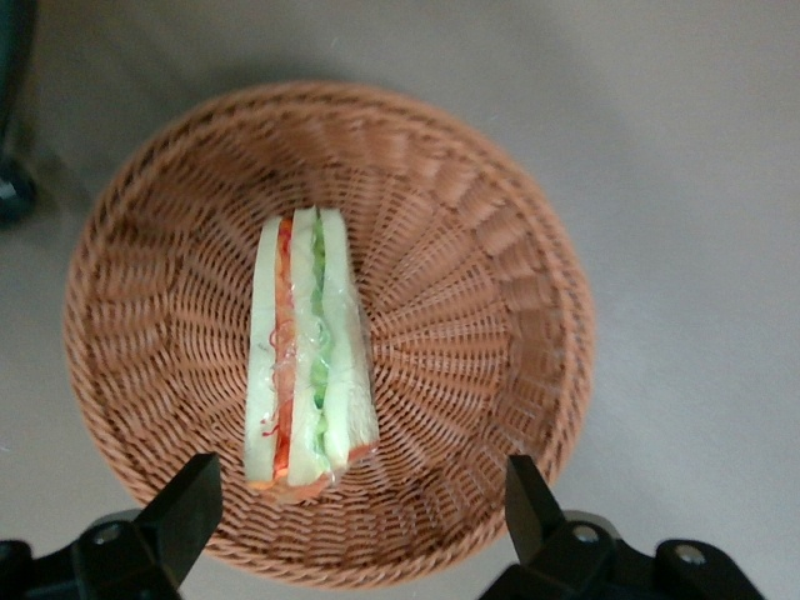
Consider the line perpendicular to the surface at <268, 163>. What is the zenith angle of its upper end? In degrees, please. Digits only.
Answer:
49
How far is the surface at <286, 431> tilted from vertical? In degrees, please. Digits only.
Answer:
49
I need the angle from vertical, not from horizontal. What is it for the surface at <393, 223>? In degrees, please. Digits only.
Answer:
86
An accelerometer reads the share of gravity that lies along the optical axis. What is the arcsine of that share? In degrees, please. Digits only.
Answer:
77
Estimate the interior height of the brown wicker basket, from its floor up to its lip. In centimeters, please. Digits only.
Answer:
4.4
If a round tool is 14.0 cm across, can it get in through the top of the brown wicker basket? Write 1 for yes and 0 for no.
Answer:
1
